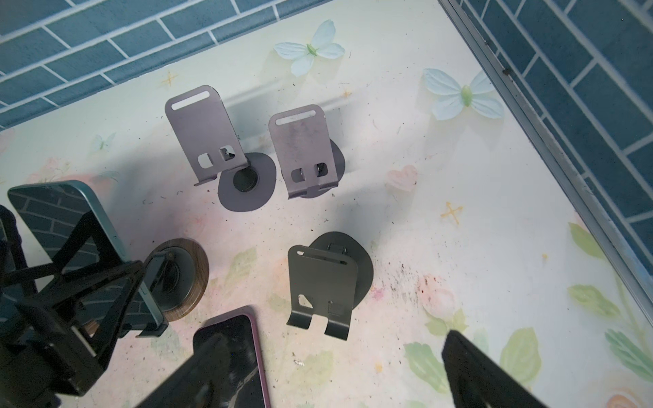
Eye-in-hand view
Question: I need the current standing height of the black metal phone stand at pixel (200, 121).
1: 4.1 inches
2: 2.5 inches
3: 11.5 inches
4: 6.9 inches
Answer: 1: 4.1 inches

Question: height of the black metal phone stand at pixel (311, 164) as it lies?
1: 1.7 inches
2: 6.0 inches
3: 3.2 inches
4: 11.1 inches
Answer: 3: 3.2 inches

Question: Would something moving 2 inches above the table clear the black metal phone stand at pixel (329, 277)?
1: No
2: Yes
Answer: 1: No

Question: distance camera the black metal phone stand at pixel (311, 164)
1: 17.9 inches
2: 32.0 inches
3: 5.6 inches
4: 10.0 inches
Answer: 4: 10.0 inches

